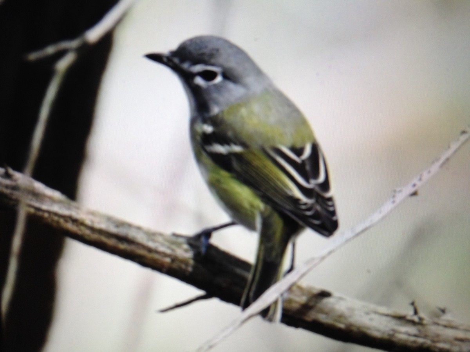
Judging by eye, the small songbird is 0.334 m from the camera.
Judging by eye, the surface at (186, 209) is 0.344 m from the camera.
Judging by eye, the thin twig near (186, 302) is 0.334 m from the camera.
Judging by eye, the surface at (119, 43) is 0.350 m from the camera.
Judging by eye, the surface at (8, 100) is 0.351 m from the camera.
